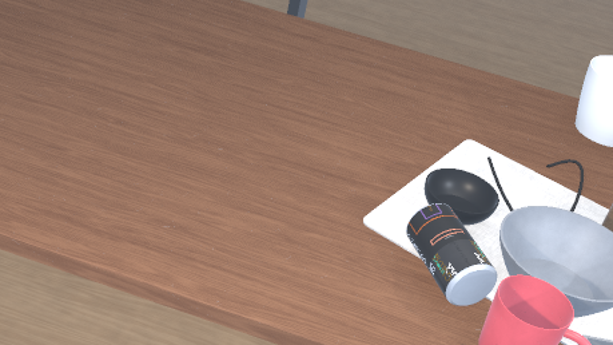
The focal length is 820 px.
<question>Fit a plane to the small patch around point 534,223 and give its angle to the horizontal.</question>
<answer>roughly 62°</answer>
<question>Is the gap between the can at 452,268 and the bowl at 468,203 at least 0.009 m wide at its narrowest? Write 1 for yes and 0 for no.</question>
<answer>1</answer>
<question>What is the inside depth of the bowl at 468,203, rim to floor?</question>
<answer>roughly 0.032 m</answer>
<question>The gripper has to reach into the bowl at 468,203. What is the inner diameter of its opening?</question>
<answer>roughly 0.097 m</answer>
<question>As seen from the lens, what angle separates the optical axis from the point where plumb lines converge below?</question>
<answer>roughly 56°</answer>
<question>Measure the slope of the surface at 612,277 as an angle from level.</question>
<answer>roughly 58°</answer>
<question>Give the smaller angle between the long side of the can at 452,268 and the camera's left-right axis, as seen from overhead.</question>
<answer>roughly 71°</answer>
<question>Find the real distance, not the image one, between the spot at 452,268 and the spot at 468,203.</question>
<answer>roughly 0.215 m</answer>
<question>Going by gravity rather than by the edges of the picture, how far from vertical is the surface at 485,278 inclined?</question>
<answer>roughly 0°</answer>
